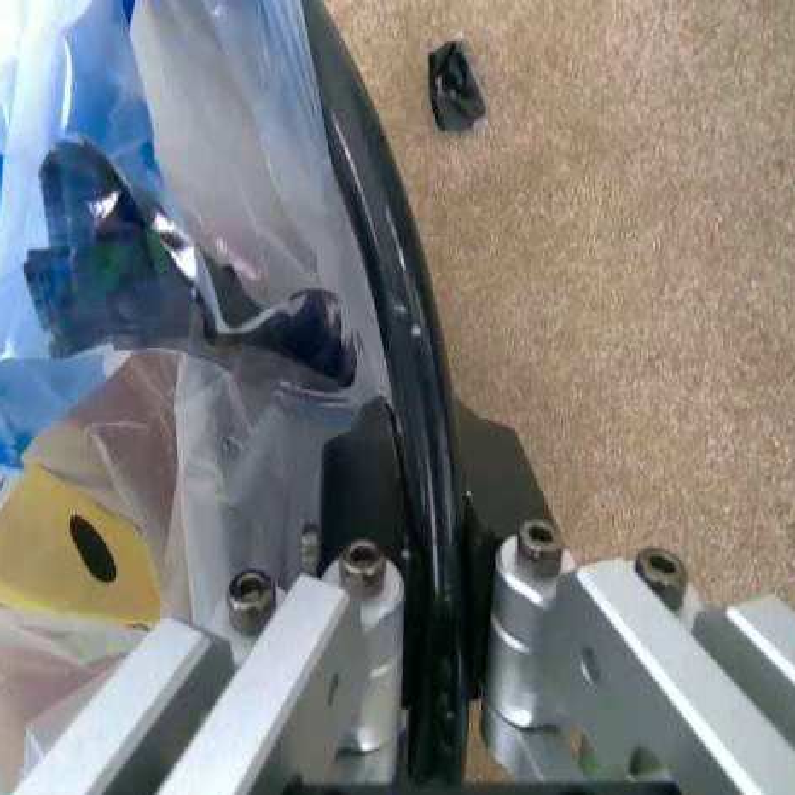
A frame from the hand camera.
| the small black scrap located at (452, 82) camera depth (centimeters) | 40.4 |
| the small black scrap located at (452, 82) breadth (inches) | 1.3 |
